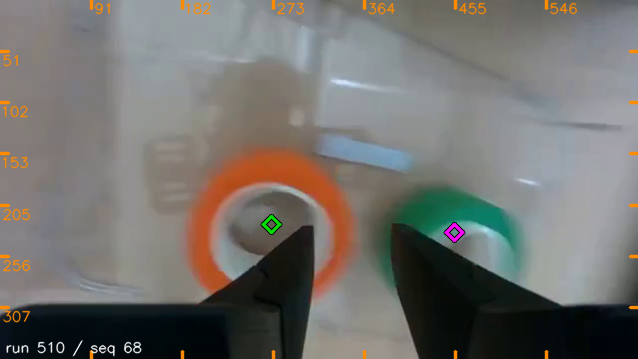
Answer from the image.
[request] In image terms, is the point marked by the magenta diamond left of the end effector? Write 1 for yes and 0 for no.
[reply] 0
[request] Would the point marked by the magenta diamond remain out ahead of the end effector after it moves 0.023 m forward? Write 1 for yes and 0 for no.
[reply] 1
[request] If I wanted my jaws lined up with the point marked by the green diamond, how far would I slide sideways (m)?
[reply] left: 0.034 m
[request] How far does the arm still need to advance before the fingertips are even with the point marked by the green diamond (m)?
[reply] 0.039 m
